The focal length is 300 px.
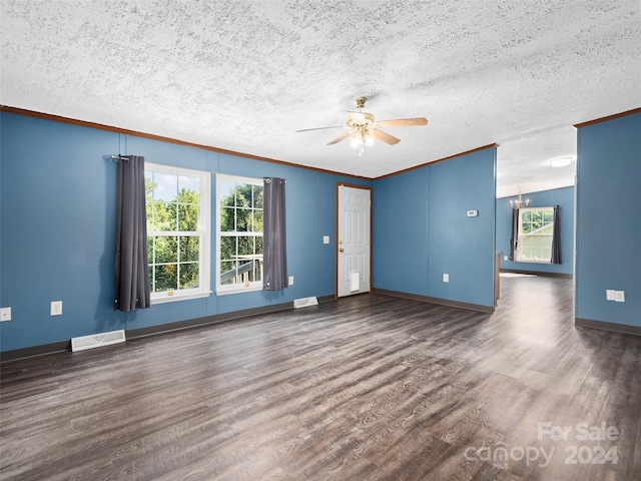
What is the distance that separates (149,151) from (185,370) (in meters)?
2.74

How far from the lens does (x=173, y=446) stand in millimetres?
1792

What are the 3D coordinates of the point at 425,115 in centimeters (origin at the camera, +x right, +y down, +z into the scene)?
(123, -146, 355)

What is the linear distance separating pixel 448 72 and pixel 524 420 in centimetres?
275

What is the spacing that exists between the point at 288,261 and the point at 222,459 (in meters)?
3.77

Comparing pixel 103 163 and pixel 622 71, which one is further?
pixel 103 163

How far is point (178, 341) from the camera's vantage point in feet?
11.9

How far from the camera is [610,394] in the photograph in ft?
7.70

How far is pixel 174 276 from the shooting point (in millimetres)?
4160

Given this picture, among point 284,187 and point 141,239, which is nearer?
point 141,239

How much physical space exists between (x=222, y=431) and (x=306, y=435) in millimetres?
540

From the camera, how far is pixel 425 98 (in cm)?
311

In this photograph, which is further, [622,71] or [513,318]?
[513,318]

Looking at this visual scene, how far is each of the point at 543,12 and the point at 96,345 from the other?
499 centimetres

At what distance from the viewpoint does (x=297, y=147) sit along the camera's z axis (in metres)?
4.54

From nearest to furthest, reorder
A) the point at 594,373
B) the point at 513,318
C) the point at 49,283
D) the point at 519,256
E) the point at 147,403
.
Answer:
the point at 147,403, the point at 594,373, the point at 49,283, the point at 513,318, the point at 519,256

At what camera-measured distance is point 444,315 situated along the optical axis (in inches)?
189

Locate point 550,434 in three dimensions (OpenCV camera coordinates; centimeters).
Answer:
(142, 120, 188)

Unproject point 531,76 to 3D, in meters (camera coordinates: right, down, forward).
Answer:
(1.92, -1.49, 2.76)

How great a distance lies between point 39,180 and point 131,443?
2.91 m

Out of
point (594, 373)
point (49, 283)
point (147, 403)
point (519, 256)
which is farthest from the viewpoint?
point (519, 256)

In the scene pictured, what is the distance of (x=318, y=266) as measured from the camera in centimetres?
580

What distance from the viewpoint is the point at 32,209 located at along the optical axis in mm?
3131
